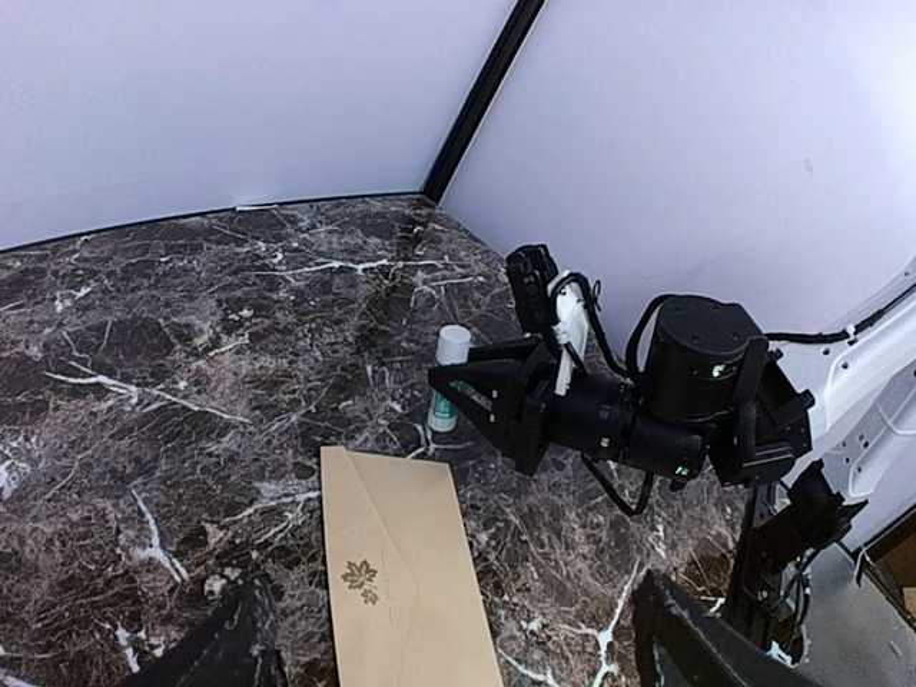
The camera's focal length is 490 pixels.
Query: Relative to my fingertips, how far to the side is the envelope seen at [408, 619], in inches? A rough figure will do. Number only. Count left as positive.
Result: +1
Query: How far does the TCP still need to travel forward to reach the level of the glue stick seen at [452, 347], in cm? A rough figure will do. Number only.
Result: 27
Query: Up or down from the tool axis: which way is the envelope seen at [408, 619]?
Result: down
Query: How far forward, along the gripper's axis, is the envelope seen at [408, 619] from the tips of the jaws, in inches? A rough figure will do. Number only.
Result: 5
